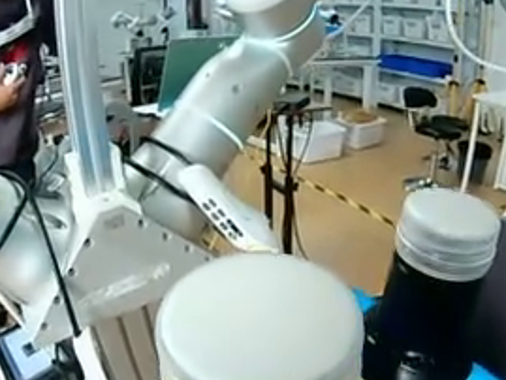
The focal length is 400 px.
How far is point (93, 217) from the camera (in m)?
0.406
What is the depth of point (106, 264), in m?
0.436
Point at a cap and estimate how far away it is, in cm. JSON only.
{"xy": [258, 332], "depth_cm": 7.5}
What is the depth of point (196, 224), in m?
0.533
